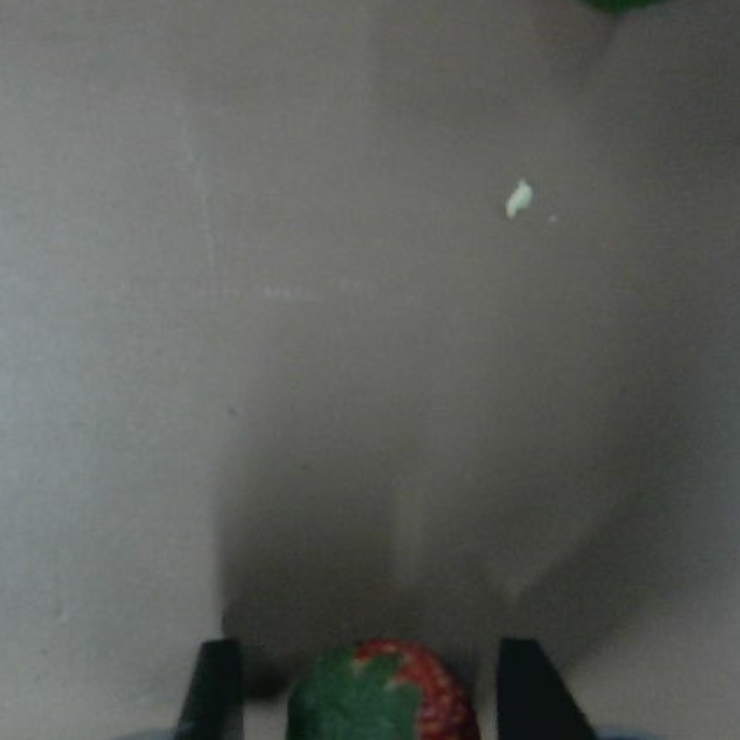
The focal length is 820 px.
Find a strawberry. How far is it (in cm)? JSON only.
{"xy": [381, 735], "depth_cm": 13.2}
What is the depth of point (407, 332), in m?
0.140
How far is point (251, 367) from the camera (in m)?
0.140
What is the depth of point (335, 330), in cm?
13.9
